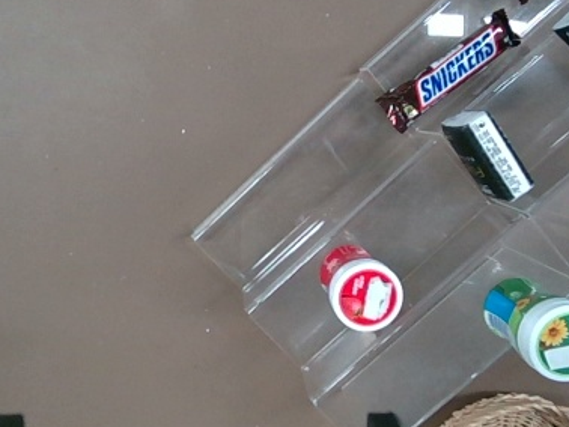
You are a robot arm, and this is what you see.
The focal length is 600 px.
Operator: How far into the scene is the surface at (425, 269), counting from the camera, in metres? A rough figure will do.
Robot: 0.61 m.
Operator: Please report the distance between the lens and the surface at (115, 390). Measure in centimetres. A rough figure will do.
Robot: 61 cm.
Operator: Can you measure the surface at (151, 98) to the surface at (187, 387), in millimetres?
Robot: 299 mm.
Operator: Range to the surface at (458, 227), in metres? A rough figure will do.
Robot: 0.61 m.
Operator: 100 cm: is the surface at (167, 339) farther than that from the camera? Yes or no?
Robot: No.
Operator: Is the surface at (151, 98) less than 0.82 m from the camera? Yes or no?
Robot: Yes.
